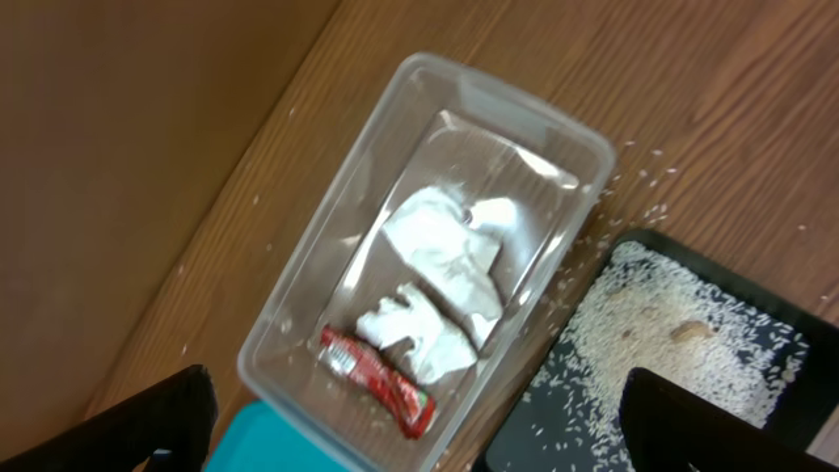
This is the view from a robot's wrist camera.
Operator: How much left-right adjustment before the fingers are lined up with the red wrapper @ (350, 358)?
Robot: Left 66 mm.
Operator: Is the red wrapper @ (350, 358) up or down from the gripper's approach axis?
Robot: Down.
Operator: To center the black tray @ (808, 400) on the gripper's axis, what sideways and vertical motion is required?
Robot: Right 303 mm / down 182 mm.
